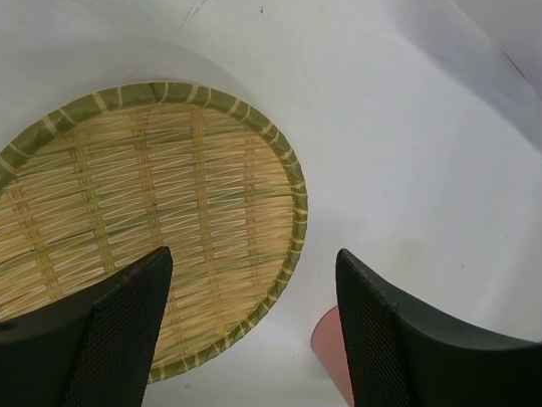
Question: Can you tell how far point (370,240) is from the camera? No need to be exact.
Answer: 32 cm

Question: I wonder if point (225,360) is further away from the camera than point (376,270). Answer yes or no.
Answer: no

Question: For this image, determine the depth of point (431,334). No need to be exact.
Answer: 7 cm

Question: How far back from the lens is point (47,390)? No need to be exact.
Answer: 7 cm

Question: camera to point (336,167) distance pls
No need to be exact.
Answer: 27 cm

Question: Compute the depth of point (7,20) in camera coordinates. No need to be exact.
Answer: 15 cm

